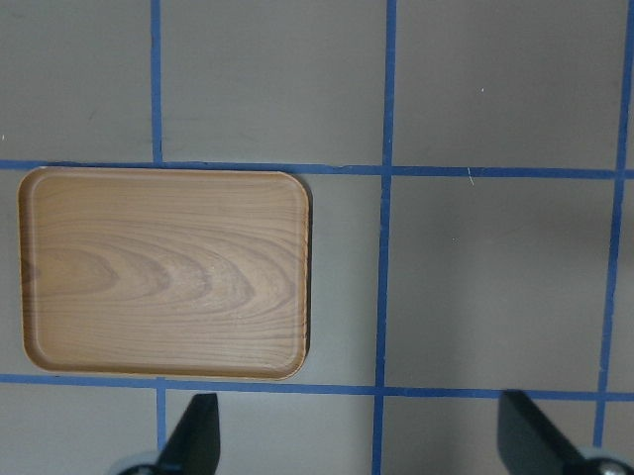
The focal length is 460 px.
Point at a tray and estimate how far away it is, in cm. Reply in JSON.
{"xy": [159, 271], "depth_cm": 50.0}
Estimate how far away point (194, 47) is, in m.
0.479
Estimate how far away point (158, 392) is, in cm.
51.4
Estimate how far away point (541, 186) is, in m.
0.482
